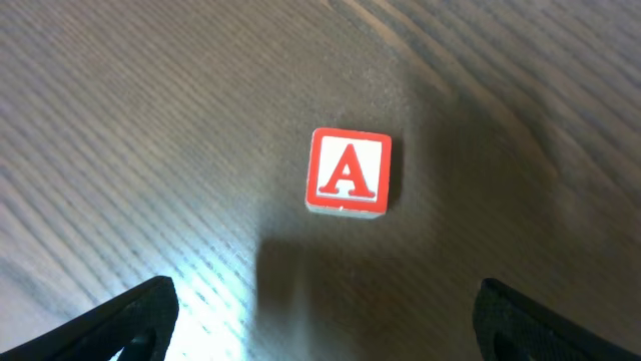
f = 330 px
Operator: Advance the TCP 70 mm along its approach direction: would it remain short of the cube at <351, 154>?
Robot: No.
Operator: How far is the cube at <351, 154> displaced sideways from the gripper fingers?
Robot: About 11 mm right.
